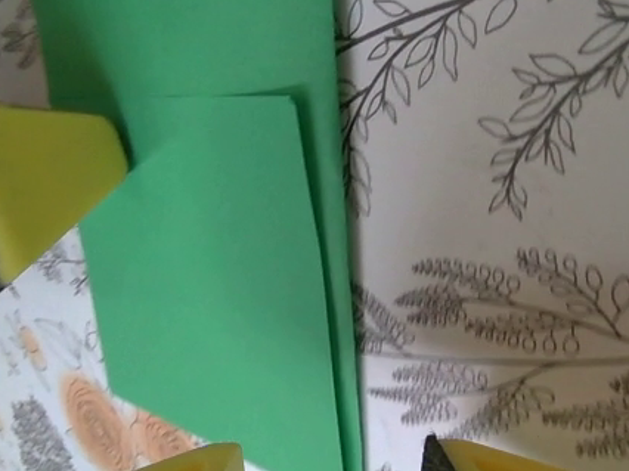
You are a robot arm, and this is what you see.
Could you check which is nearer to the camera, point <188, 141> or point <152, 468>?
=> point <152, 468>
